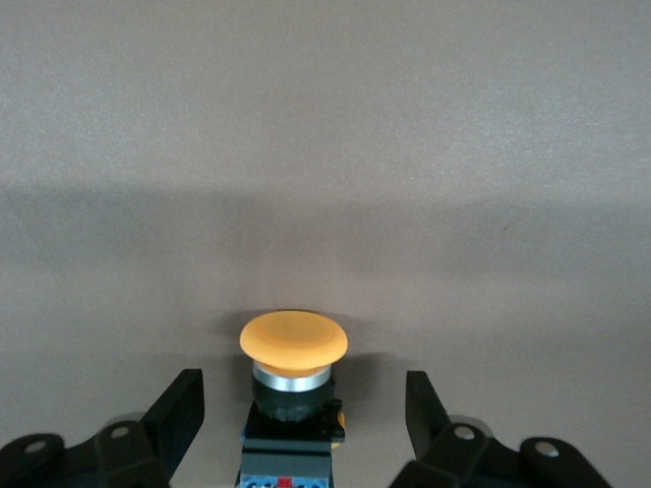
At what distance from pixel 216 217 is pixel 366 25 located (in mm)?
89

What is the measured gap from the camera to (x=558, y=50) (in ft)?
0.472

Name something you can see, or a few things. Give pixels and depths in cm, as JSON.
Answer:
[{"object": "button", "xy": [293, 351], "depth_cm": 13.2}]

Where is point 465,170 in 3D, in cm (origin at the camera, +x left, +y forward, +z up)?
(-5.2, 15.0, 3.0)

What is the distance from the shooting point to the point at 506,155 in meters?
0.150

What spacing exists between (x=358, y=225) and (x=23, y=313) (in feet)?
0.452

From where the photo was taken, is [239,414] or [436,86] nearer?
[436,86]

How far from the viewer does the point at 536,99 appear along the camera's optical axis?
14.7 centimetres

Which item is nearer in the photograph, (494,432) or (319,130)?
(319,130)

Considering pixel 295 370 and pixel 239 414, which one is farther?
pixel 239 414

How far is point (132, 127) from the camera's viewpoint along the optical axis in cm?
14.5

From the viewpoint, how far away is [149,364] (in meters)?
0.161

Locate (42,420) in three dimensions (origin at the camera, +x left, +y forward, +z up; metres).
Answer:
(0.120, 0.164, -0.072)

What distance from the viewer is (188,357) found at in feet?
0.527

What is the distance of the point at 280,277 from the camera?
0.511 ft

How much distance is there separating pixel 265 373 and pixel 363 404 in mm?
53

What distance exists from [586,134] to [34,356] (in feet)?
0.772

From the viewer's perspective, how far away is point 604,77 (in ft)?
0.479
